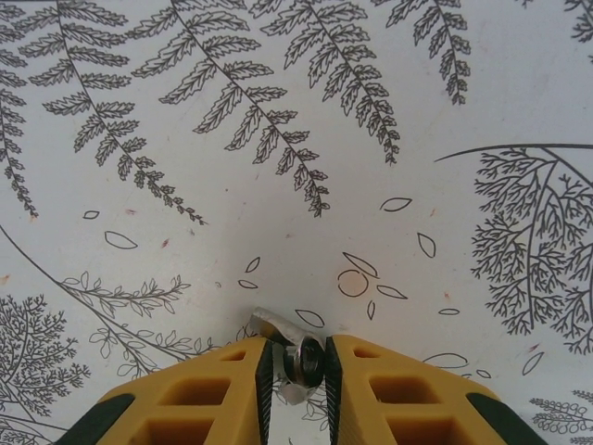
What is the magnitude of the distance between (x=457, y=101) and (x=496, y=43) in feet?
0.042

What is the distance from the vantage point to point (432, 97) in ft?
0.249

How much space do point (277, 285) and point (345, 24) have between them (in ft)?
0.197

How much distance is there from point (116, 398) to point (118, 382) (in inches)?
1.89

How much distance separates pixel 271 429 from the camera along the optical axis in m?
0.103

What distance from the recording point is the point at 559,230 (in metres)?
0.081

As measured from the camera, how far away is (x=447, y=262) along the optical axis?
0.085m

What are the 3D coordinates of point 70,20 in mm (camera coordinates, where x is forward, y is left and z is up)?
(78, 49, 43)

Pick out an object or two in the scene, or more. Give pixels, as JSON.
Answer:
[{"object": "small ring-shaped nut", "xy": [303, 360]}]

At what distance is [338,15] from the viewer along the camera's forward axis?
0.073 meters

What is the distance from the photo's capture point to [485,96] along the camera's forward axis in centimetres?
7.5

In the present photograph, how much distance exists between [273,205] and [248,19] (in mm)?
40

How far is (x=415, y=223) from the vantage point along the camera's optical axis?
0.083m

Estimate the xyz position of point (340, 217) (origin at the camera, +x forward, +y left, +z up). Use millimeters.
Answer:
(85, -10, 1)

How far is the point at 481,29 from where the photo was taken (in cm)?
7.2
